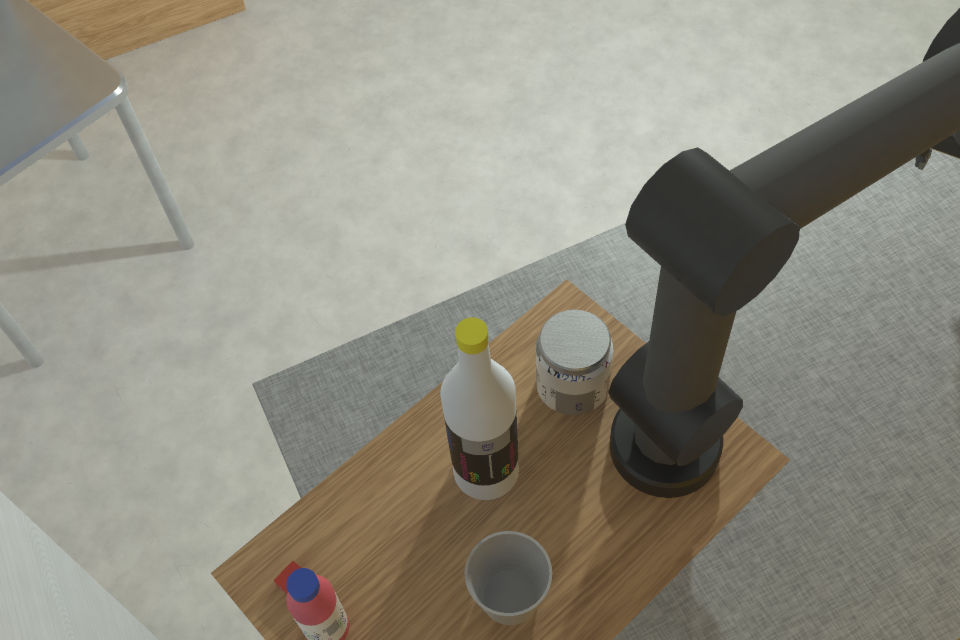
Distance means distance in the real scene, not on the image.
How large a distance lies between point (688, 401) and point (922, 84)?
1.206 feet

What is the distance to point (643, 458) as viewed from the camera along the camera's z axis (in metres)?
1.179

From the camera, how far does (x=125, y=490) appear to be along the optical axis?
1.913m

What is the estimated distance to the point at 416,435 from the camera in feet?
4.092

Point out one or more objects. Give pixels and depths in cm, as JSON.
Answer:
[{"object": "jar", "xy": [573, 362], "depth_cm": 116.8}, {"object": "cup", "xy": [508, 576], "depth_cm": 114.5}]

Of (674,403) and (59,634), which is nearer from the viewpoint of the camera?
(674,403)

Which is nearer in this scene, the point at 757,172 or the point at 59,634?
the point at 757,172

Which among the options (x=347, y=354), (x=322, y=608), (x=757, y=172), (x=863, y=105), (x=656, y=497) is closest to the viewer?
(x=757, y=172)

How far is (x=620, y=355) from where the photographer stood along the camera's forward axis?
1.293 m

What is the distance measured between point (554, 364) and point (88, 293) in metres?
1.331

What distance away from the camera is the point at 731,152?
7.472 ft

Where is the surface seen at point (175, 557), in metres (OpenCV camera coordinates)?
(-0.532, 0.415, 1.839)

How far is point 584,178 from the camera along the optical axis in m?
2.258

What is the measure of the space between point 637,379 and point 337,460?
374mm

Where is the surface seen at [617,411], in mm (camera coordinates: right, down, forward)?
(159, 106, 1216)

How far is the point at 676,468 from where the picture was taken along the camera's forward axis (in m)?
1.170

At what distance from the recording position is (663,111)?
2352mm

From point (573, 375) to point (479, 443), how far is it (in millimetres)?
157
